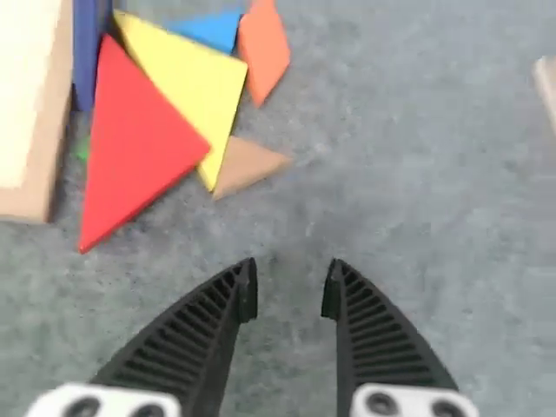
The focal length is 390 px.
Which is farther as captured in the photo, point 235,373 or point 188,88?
point 188,88

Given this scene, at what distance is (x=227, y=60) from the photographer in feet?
0.658

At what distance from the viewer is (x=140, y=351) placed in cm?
8.5

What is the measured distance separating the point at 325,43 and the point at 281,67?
0.143 feet

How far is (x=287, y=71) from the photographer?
22.3 cm

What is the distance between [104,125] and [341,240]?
124mm

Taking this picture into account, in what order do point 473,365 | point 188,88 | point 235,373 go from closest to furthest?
point 235,373 → point 188,88 → point 473,365

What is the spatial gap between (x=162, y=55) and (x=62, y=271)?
107 mm

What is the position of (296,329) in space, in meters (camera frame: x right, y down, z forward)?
(0.004, 0.057, 0.184)

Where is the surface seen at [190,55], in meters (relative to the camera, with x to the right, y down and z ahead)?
(-0.047, -0.076, 0.194)

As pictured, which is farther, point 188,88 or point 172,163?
point 188,88

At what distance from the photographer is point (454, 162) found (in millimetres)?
255

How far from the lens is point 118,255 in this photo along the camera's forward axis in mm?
163

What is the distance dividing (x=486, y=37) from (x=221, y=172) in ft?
0.847

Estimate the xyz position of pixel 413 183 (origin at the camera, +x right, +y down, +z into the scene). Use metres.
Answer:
(0.076, -0.015, 0.236)

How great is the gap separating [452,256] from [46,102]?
8.68 inches

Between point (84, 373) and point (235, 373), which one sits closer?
point (84, 373)

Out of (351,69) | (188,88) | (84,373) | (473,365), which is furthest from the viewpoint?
(351,69)

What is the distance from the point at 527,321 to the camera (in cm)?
24.0

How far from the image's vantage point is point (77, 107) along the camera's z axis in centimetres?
17.4

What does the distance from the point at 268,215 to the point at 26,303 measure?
10.5 centimetres

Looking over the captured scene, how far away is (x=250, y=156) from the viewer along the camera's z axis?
0.637ft

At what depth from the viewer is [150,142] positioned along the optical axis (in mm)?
166
